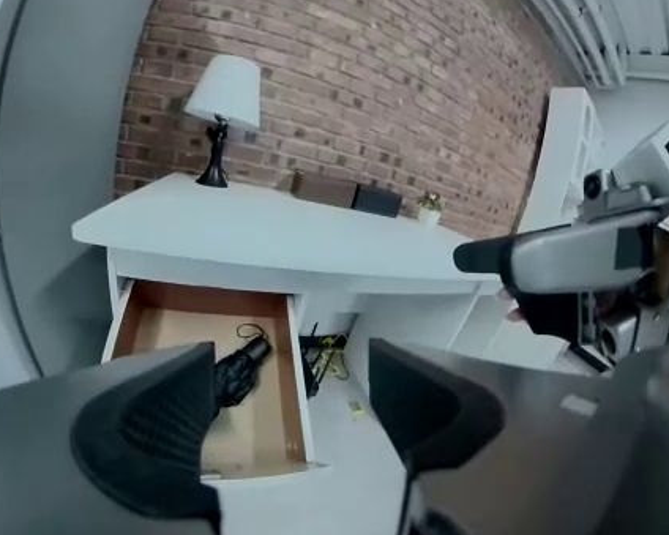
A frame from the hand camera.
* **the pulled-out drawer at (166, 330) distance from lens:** 0.376 m.
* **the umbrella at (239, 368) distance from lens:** 0.351 m.
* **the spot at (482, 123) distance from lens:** 1.030 m.
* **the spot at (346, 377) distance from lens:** 1.096 m.
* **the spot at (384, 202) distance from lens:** 0.847 m.
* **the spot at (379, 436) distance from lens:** 0.855 m.
